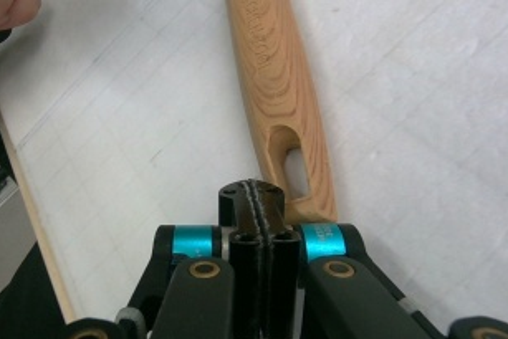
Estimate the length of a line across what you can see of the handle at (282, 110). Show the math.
Physical size ≈ 2.2 cm
Edges: (249, 117), (317, 103)
Apparent size = √((317 - 249)² + (117 - 103)²) = 69 px
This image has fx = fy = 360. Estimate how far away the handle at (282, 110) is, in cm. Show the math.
Distance = focal length × physical size / apparent size = 360 × 2.2 / 69 = 11.5 cm
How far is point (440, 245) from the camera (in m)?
0.09
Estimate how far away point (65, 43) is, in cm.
21.5
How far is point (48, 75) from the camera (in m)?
0.21
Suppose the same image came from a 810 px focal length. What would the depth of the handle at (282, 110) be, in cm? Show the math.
Distance = focal length × physical size / apparent size = 810 × 2.2 / 69 = 25.8 cm
